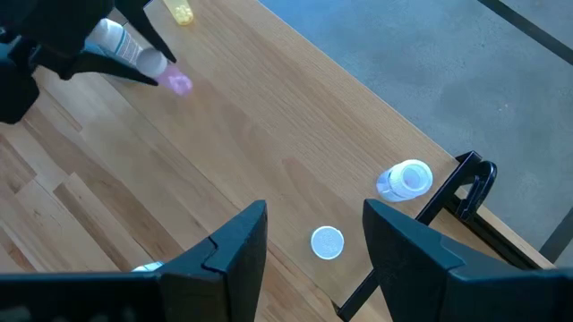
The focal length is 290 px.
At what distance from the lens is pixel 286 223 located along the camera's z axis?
0.981 ft

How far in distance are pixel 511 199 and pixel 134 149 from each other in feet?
4.74

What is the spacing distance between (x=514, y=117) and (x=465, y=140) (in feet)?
0.87

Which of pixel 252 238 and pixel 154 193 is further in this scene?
pixel 154 193

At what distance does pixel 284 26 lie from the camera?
0.35 m

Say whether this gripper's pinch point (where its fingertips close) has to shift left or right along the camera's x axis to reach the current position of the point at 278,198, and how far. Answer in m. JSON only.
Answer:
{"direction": "left", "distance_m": 0.023}

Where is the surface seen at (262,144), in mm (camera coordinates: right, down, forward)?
(-31, -19, 317)

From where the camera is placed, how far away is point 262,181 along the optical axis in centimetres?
30.8

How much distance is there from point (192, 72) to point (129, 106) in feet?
0.71

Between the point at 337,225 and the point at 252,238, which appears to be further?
the point at 337,225

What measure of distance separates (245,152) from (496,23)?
1.67 metres

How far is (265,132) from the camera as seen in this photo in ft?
1.05

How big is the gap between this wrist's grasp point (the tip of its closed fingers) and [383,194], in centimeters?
20.1

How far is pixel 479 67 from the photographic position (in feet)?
4.49

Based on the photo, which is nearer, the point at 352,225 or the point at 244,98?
the point at 352,225

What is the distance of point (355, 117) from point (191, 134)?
0.18m

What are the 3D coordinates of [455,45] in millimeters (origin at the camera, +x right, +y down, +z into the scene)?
(791, -565, 1391)

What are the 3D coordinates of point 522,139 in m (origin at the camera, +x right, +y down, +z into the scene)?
(1.042, -0.104, 1.298)

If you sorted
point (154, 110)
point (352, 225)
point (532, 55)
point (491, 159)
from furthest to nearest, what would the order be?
1. point (532, 55)
2. point (491, 159)
3. point (154, 110)
4. point (352, 225)

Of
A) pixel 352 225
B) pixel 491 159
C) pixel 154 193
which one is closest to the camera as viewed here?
pixel 352 225

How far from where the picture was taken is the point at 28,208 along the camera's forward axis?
450 millimetres

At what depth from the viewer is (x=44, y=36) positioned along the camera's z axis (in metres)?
0.20

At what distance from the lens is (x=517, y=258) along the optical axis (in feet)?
1.37

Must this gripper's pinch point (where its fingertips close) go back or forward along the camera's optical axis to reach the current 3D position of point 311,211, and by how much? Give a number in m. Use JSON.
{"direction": "forward", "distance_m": 0.192}

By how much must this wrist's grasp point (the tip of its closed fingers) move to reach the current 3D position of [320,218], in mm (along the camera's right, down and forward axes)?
(20, 40, 190)

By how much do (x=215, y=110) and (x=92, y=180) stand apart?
11.06 inches

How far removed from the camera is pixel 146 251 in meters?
0.44
